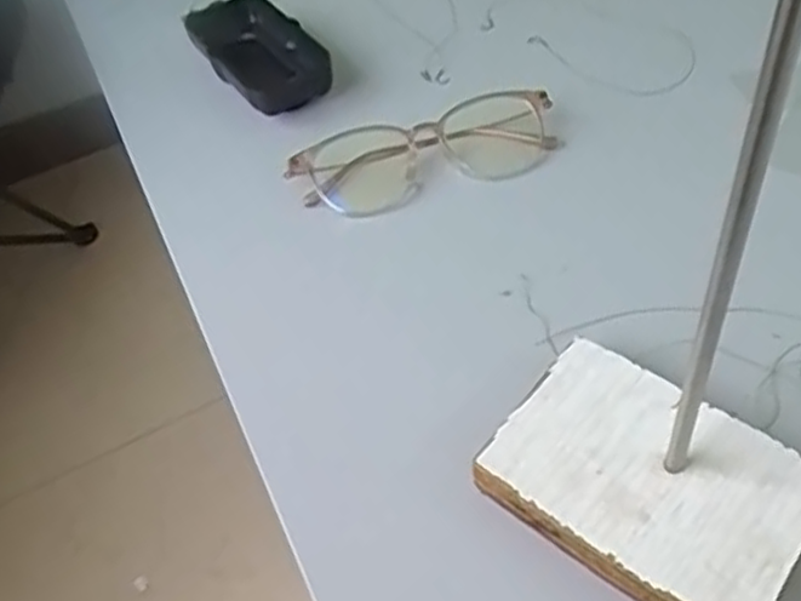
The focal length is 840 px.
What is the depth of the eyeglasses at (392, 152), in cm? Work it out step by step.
Endpoints: (284, 176), (552, 103)
Physical span ~ 13.7 cm
Apparent span = sqrt((552 - 284)**2 + (176 - 103)**2) = 278 px
Depth = focal length * physical span / apparent span = 840 * 13.7 / 278 = 41.4 cm
